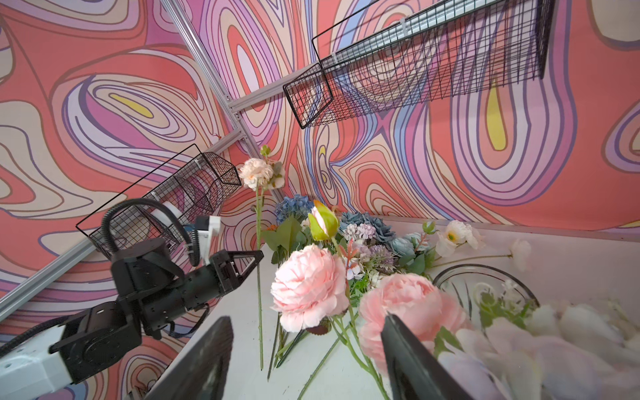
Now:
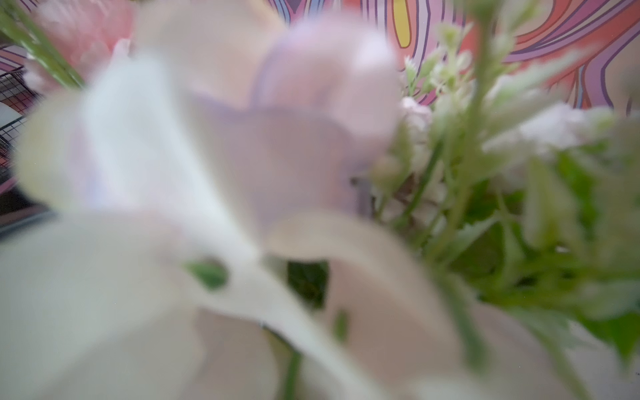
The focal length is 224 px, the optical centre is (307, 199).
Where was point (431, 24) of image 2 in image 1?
[532, 133]
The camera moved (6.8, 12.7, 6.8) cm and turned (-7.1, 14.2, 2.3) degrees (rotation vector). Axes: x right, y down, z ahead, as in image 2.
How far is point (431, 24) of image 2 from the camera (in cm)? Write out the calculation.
In image 1: (532, 133)
Lens distortion: small, but non-square pixels can throw off triangulation
Estimated depth ≈ 43.4 cm
